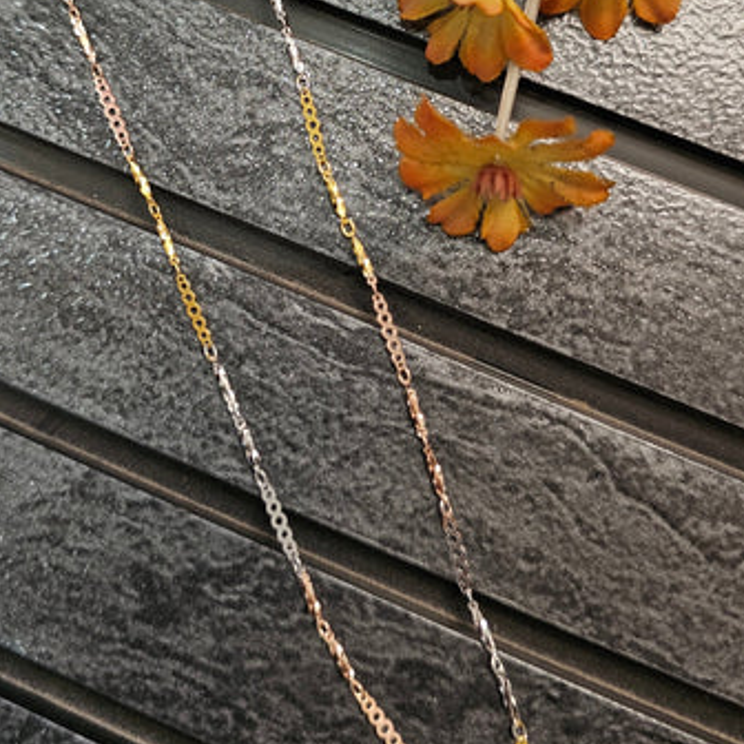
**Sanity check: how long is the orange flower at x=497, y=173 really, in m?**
It measures roughly 0.033 meters.

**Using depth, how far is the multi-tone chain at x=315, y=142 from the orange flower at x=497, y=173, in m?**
Around 0.034 meters.

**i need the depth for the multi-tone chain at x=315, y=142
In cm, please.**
31.0 centimeters from the camera.

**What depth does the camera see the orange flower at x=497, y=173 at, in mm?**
That's 292 millimeters.

